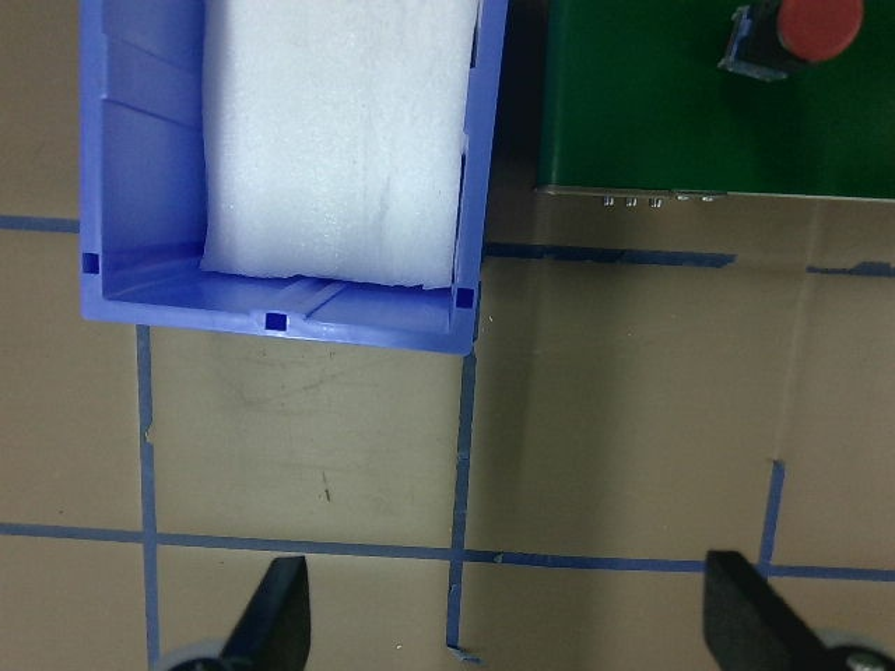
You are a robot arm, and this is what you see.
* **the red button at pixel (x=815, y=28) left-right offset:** 15.6 cm right
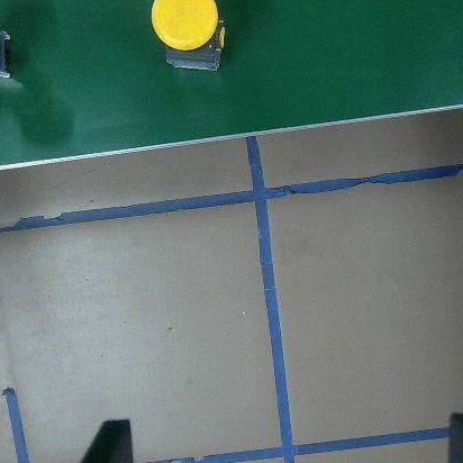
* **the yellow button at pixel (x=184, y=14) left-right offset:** 5.1 cm left
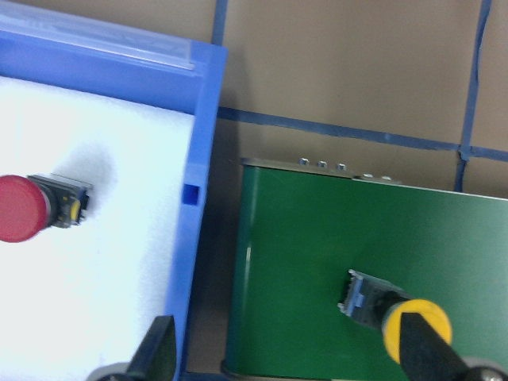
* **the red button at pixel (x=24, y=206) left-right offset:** 14.2 cm left
